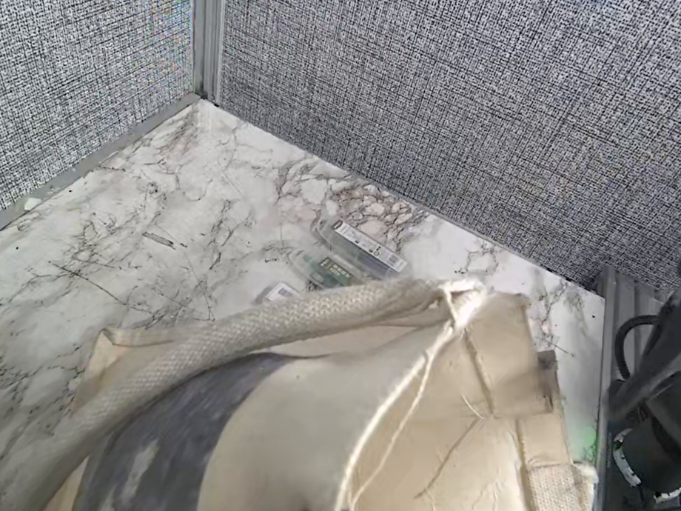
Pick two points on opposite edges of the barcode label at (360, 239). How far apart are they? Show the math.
Real size ≈ 10.6 cm
Endpoints: (337, 224), (404, 267)
Apparent size = √((404 − 337)² + (267 − 224)²) = 80 px
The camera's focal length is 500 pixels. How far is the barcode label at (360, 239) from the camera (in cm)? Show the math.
Depth = focal length × real size / apparent size = 500 × 10.6 / 80 = 66.2 cm
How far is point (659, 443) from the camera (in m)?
0.450
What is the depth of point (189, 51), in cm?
78.0
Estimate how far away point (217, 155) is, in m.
0.730
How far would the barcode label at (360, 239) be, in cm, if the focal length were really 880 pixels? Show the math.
Depth = focal length × real size / apparent size = 880 × 10.6 / 80 = 116.6 cm
